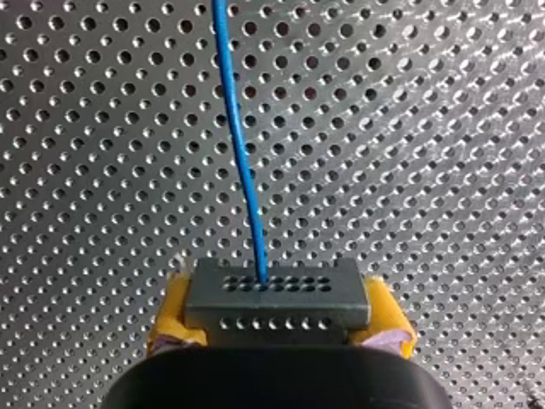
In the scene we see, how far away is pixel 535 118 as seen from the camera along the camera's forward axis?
0.354m

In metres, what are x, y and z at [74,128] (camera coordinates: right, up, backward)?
(-0.137, 0.052, -0.355)

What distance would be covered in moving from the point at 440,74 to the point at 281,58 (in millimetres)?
104

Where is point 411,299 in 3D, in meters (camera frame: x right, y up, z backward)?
(0.116, -0.079, -0.428)

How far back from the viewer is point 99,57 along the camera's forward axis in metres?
0.337

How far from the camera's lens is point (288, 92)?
34.4cm

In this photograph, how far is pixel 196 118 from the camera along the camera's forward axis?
0.359m

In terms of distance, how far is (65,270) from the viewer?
0.416 m

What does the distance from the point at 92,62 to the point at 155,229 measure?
0.129 metres

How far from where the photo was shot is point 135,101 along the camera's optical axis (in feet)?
1.136

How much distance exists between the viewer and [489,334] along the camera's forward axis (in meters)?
0.453

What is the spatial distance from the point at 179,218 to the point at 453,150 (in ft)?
0.679

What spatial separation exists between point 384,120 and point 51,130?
0.750 ft

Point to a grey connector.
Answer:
[278,290]

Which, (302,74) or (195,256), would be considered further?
(195,256)

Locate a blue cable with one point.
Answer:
(239, 135)

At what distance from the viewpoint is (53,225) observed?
15.60 inches

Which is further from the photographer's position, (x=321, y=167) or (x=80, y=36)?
(x=321, y=167)

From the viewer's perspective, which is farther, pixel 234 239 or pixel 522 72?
pixel 234 239
